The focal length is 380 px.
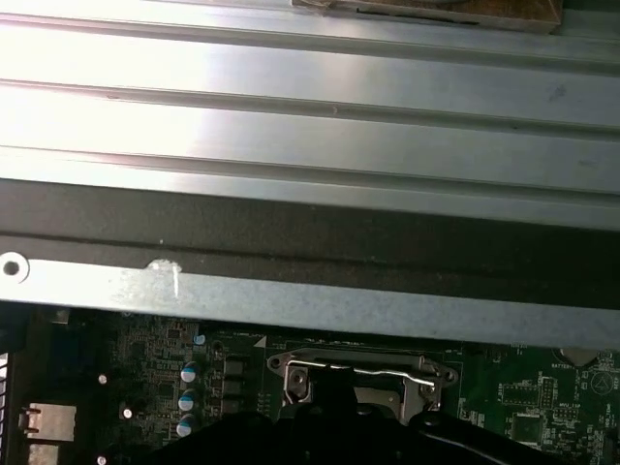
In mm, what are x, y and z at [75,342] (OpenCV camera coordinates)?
(-126, 57, 204)

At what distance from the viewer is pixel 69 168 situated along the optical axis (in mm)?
224

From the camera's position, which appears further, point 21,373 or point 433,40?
point 433,40

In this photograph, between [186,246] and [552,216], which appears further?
[552,216]

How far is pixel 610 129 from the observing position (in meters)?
0.229

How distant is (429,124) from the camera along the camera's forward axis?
0.231m

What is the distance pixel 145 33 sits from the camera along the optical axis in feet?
0.739

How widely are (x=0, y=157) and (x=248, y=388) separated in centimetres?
19.7

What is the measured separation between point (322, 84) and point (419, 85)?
0.059 metres

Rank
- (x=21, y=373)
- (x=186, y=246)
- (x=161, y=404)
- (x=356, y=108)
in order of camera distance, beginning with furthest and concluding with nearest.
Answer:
(x=356, y=108), (x=161, y=404), (x=21, y=373), (x=186, y=246)

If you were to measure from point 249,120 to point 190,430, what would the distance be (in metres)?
0.176

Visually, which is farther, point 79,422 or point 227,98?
point 227,98

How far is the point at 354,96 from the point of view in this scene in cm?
23.0

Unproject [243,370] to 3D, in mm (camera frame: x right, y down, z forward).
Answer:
(-36, 72, 206)

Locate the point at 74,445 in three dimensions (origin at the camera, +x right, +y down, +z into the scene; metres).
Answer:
(-0.116, 0.102, 0.187)

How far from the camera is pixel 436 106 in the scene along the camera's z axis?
23.0cm

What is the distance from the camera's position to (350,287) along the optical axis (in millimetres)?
58

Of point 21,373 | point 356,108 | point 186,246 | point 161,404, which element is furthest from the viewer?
point 356,108

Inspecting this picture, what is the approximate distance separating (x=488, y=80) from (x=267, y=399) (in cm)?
22.7

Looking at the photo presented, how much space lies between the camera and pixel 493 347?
20.8 cm

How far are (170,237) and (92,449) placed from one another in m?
0.209

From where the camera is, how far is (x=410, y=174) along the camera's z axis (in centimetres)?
23.0

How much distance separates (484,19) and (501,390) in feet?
0.711
